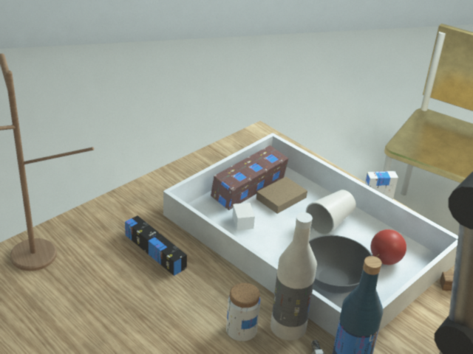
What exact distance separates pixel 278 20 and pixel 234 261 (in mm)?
3257

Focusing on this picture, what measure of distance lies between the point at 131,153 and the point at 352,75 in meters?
1.510

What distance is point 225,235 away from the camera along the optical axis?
170.3 centimetres

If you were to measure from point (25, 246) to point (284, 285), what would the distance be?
24.89 inches

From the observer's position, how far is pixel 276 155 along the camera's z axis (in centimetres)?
197.1

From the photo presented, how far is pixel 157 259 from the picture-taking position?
5.620 ft

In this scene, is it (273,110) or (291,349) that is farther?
(273,110)

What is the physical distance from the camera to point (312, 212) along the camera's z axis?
1.848 m

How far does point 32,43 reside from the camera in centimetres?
444.1

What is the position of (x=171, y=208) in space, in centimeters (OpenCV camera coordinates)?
(-16.0, 7.7, 182.3)

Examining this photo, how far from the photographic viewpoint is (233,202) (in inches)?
73.94

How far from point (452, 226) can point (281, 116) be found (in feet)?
3.687

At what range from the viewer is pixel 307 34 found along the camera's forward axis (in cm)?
482.2

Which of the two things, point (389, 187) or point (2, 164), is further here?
point (2, 164)

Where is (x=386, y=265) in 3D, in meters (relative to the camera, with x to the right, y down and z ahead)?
(0.352, 0.209, 1.752)

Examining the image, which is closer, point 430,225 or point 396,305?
point 396,305

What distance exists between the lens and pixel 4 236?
308.0 cm

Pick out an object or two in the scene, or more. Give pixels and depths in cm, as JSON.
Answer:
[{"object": "box", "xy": [248, 177], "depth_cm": 188.7}, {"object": "bottle", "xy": [361, 313], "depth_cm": 135.1}]
